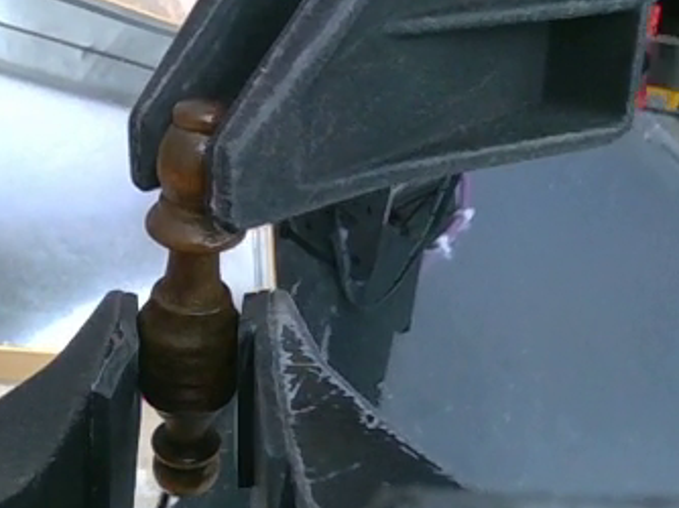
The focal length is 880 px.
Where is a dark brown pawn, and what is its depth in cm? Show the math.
Position in the image: (188, 318)
Endpoints: (152, 296), (233, 299)
Size in pixels = √((233 − 152)² + (299 − 296)²) = 81 px
Actual size ≈ 1.2 cm
Distance = focal length × actual size ÷ size in pixels = 880 × 1.2 ÷ 81 = 13.0 cm
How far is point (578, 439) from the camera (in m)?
0.63
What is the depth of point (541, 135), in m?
0.14
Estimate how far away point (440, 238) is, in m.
0.61
